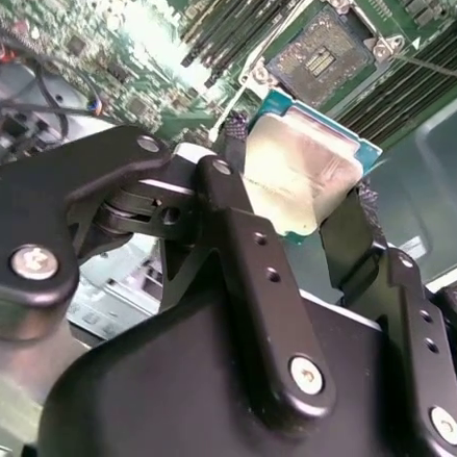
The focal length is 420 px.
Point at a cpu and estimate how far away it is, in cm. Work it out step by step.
Location: (299, 171)
Opposite edges: (245, 139), (343, 199)
Apparent size = sqrt((343 - 245)^2 + (199 - 139)^2) = 115 px
Physical size ≈ 4.2 cm
Depth = focal length * physical size / apparent size = 420 * 4.2 / 115 = 15.3 cm
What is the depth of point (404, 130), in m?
0.319
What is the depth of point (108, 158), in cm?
9.2
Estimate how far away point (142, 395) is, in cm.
5.5
